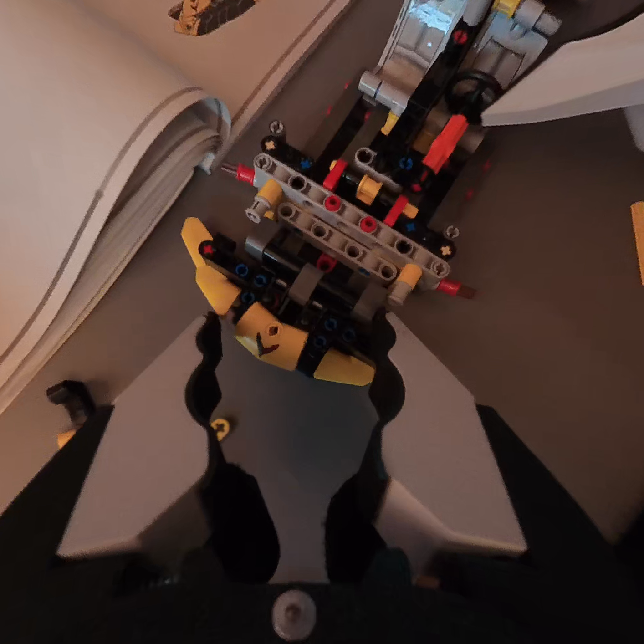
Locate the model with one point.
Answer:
[350,216]

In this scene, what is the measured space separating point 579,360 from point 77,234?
8.58 inches

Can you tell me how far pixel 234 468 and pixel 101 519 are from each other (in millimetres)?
92

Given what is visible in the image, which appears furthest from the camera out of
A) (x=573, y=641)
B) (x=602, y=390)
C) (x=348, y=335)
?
(x=602, y=390)

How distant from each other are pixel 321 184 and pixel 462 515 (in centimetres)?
13.1

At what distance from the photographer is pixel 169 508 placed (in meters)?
0.062

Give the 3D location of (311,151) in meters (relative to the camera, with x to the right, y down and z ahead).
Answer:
(-0.006, -0.078, 0.181)

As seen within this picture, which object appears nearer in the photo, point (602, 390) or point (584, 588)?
point (584, 588)

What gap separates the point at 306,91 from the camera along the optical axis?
0.626ft

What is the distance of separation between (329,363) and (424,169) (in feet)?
0.271

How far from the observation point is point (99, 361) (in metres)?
0.154

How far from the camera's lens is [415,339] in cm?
12.1

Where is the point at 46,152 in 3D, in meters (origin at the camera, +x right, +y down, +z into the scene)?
(-0.105, -0.064, 0.141)

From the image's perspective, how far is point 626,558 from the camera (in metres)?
0.145

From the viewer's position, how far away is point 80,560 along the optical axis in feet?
0.176

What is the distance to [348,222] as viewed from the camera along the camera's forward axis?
0.146 meters

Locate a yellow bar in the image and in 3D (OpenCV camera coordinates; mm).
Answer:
(642, 245), at (145, -34, 182)

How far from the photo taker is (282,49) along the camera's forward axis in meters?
0.189

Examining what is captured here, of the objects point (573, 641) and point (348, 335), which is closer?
point (573, 641)
